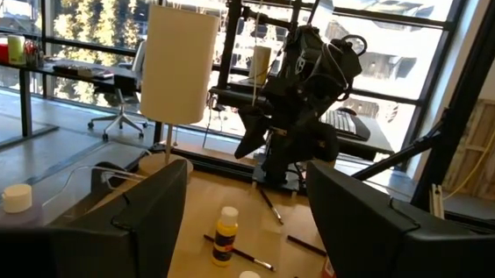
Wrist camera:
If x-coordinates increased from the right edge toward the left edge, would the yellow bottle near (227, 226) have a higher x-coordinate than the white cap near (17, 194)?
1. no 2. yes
1. no

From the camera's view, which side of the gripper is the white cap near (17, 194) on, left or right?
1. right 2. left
2. left

